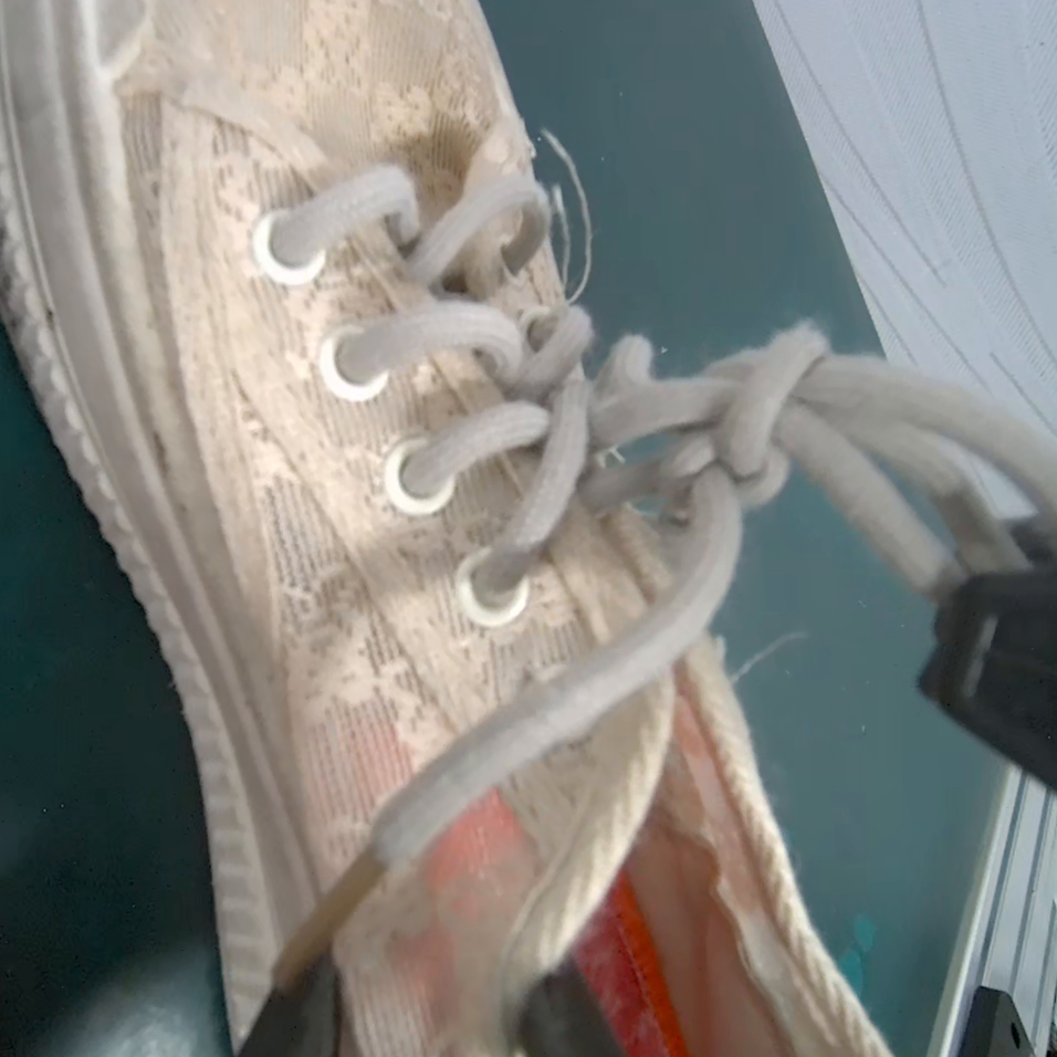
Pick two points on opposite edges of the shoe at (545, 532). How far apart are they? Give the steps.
Real size: about 10.7 cm
Edges: (166, 656), (962, 397)
Size in pixels = sqrt((962 - 166)^2 + (656 - 397)^2) = 837 px
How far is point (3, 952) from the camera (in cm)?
10.7
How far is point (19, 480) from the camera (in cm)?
11.7
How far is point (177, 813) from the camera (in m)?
0.124
